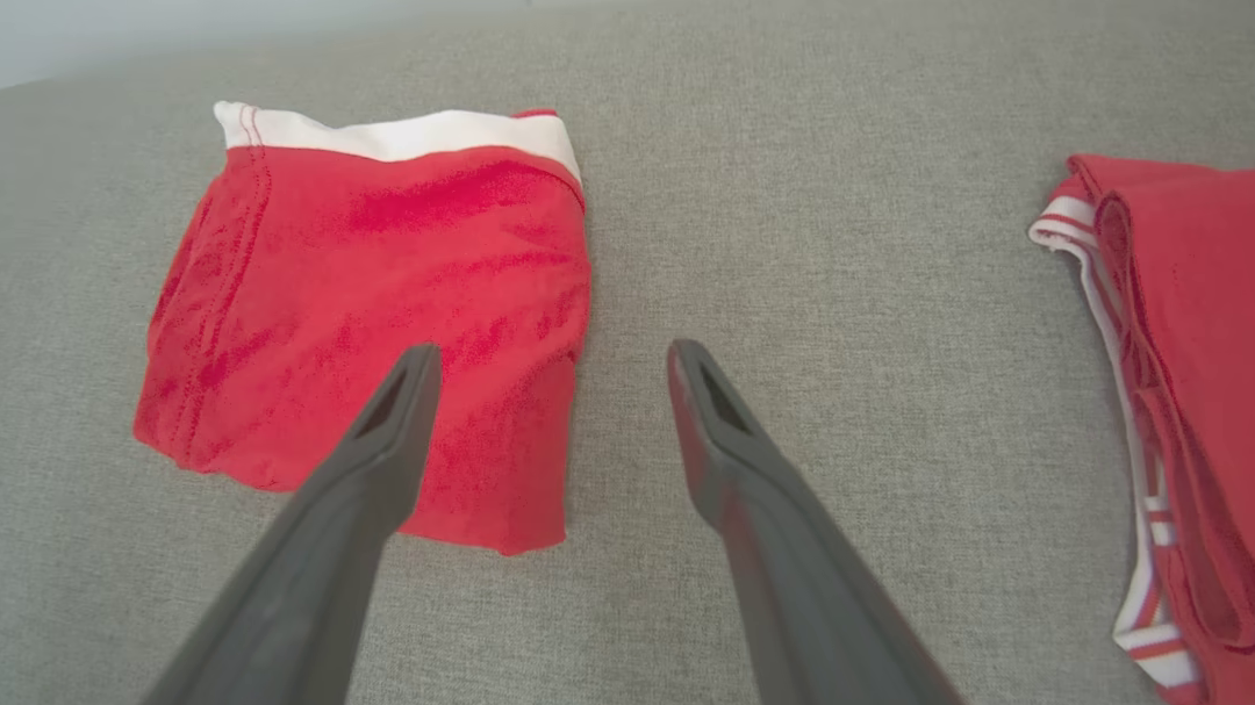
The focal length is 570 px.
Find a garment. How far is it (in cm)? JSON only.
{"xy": [375, 311], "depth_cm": 20.8}
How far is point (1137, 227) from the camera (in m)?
0.178
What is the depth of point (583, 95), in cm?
29.4
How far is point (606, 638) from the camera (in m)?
0.200
